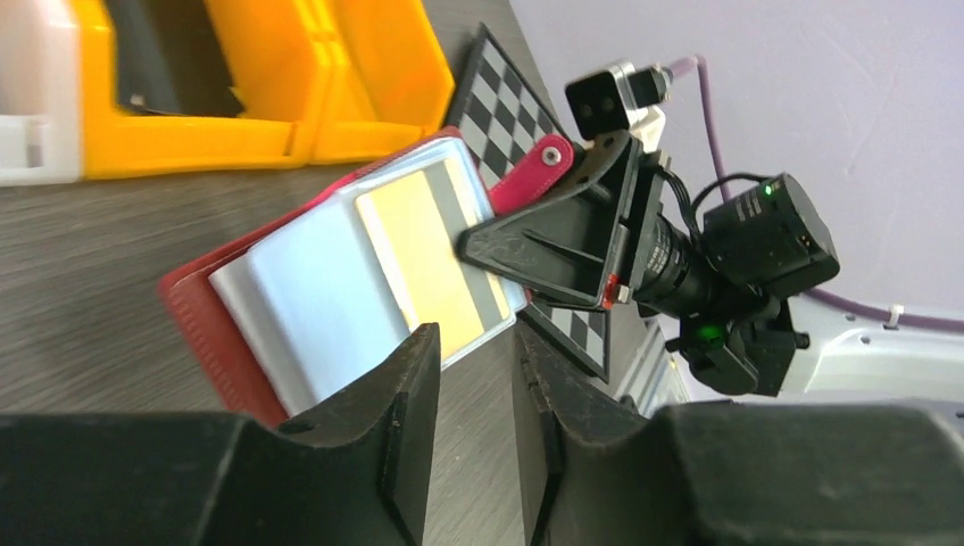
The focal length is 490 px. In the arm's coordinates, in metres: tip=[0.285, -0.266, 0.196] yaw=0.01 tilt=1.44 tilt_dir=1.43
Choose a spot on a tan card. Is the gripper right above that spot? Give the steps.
Tan card: at (426, 256)
Where the gripper would land: (215, 421)
Offset right in the image ≈ 0.026 m
Offset up in the image ≈ 0.059 m
Image right, in the arm's axes = (cos(yaw), sin(yaw)) = (cos(0.01), sin(0.01)) = (1.000, 0.010)
Image up, in the arm's axes = (-sin(yaw), cos(yaw)) = (-0.010, 1.000)
Move = offset right × image right + offset up × image up = 0.026 × (1.000, 0.010) + 0.059 × (-0.010, 1.000) = (0.025, 0.059) m
New position = tip + move = (0.285, -0.266) + (0.025, 0.059) = (0.310, -0.207) m
Length of the move = √(0.025² + 0.059²) = 0.064 m
Lined up (within 0.02 m)? 0.064 ≥ 0.02, so no
